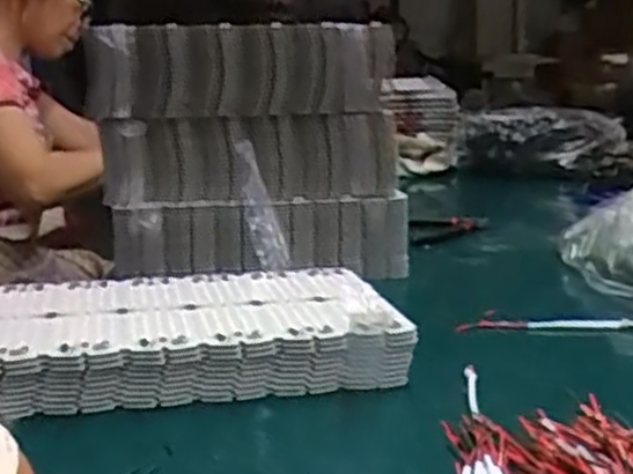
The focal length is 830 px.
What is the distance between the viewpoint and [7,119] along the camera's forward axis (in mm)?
1237

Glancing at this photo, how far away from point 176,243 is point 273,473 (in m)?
0.400

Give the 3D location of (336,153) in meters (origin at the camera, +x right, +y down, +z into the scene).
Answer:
(0.020, -0.085, 0.840)

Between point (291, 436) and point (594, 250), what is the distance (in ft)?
1.629

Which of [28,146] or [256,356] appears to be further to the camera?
[28,146]

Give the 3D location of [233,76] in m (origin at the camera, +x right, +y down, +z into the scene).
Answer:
(-0.081, -0.155, 0.803)

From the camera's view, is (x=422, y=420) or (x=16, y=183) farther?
(x=16, y=183)

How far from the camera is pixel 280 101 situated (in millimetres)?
807

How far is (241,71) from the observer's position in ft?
2.622

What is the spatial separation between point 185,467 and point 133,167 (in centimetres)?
40.6

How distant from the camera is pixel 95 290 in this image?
0.663 m

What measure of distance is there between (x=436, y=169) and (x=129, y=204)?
2.568ft

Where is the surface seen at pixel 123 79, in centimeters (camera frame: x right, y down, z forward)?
(-18.1, -14.8, 77.9)

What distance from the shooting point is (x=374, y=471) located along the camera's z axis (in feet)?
1.530

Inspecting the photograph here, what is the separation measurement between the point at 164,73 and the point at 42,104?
0.759 metres

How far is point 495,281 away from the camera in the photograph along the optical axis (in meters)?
0.893

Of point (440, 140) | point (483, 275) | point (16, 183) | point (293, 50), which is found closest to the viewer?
point (293, 50)

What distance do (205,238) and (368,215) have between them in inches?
6.61

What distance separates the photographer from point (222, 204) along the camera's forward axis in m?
0.823

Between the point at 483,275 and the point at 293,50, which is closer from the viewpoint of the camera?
the point at 293,50

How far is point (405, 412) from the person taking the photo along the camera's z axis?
548 millimetres

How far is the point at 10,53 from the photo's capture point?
1316mm

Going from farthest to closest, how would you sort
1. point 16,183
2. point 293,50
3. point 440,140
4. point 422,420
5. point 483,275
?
point 440,140, point 16,183, point 483,275, point 293,50, point 422,420
